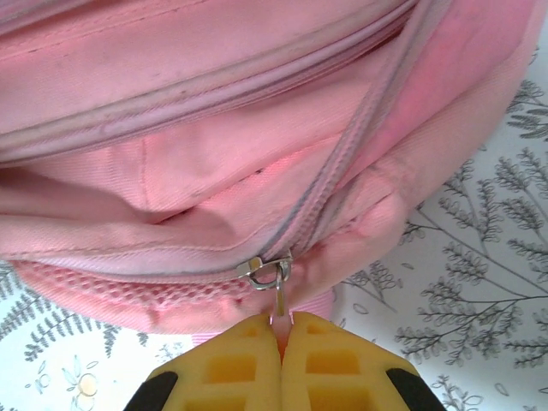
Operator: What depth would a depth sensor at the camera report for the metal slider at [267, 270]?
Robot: 111mm.
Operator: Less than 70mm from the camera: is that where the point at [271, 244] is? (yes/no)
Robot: no
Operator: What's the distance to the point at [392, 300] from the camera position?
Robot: That's 142mm.
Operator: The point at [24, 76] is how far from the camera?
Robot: Roughly 110mm.
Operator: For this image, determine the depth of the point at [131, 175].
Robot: Roughly 124mm from the viewpoint.
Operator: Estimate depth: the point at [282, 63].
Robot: It's 116mm away.
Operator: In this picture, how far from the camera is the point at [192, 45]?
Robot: 110mm from the camera.
